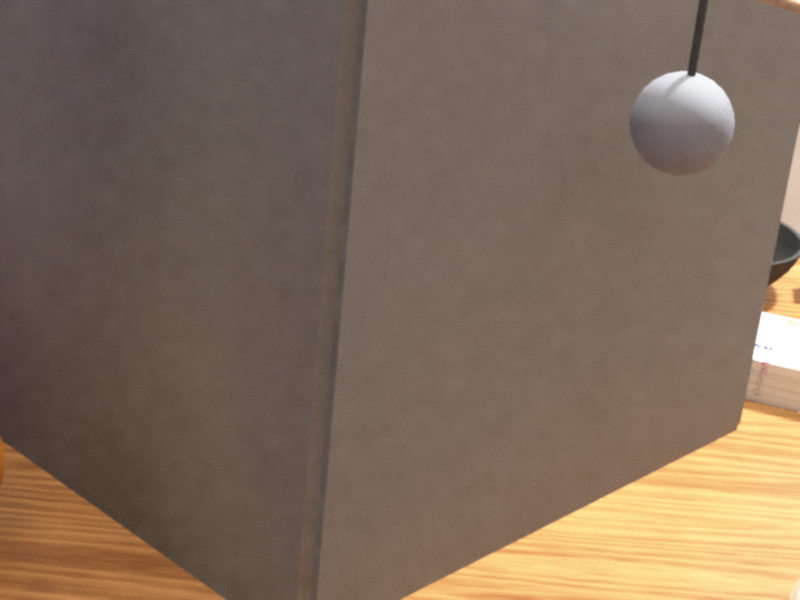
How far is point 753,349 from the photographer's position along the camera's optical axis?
93.7cm

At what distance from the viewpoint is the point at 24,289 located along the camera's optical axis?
813 millimetres

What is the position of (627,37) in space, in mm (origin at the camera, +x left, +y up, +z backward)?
(-100, 116, -738)

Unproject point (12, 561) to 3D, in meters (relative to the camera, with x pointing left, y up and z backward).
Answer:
(0.177, -0.119, -0.765)

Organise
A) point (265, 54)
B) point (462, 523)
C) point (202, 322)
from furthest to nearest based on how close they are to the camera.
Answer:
point (462, 523) > point (202, 322) > point (265, 54)

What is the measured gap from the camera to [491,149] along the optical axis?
0.70 metres

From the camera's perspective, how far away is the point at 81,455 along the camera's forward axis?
81.2cm

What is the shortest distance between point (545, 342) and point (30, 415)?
0.26 m

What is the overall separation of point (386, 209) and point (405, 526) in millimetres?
162

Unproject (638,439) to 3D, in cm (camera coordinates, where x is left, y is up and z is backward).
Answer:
(-12.4, -7.3, -87.2)

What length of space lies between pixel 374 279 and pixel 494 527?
0.18m

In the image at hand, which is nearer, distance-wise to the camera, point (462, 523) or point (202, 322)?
point (202, 322)

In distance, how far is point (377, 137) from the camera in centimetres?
64.3

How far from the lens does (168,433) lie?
0.76m

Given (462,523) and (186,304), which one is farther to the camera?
(462,523)

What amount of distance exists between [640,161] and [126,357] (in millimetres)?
254

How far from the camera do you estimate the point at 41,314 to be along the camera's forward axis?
2.649 ft

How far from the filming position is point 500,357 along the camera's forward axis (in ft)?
2.48

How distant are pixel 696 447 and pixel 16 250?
14.99 inches

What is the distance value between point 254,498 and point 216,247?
0.11 metres

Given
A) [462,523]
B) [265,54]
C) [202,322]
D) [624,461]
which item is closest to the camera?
[265,54]

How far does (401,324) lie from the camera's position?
0.69m

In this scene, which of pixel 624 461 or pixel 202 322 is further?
pixel 624 461
